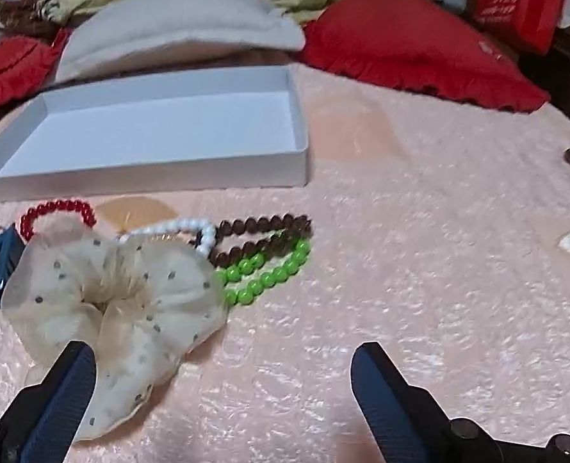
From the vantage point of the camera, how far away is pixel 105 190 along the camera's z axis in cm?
31.1

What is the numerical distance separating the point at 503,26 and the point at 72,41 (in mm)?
1119

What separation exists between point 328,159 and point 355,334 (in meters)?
0.183

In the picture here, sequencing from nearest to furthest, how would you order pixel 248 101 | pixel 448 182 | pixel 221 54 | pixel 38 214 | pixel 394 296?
pixel 394 296, pixel 38 214, pixel 448 182, pixel 248 101, pixel 221 54

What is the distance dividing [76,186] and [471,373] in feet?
1.082

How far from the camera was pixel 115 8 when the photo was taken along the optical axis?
545mm

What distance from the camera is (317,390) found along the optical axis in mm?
194

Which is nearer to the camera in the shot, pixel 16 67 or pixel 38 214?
pixel 38 214

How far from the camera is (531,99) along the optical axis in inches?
18.97

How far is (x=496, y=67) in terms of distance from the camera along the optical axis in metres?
0.469

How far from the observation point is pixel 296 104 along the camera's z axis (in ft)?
1.288

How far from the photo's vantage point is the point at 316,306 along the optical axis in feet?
0.774

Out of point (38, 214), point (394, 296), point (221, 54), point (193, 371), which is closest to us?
point (193, 371)

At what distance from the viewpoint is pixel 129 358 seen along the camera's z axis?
0.176 m

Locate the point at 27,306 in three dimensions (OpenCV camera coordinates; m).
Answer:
(-0.140, 0.041, 0.180)

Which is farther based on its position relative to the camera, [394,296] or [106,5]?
[106,5]

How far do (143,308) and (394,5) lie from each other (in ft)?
1.956

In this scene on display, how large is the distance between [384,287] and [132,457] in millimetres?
178

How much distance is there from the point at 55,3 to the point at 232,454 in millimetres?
1131

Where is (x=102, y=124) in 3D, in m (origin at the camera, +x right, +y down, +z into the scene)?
(-0.213, -0.130, 0.420)

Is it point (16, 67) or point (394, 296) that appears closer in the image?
point (394, 296)

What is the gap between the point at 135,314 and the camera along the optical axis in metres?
0.194

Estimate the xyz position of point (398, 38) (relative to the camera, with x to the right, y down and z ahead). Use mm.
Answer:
(170, -271, 501)
